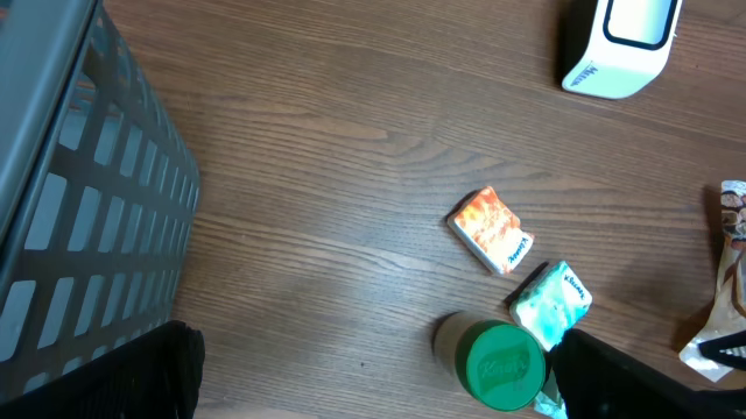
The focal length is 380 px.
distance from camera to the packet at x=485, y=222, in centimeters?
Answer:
around 36.6 centimeters
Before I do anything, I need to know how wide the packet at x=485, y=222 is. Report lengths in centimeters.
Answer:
around 5.4 centimeters
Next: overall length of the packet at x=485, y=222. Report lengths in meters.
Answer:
around 0.077 meters
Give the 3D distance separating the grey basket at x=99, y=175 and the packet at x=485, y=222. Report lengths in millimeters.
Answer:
around 306 millimeters
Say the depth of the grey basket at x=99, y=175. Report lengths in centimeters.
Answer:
around 15.5 centimeters
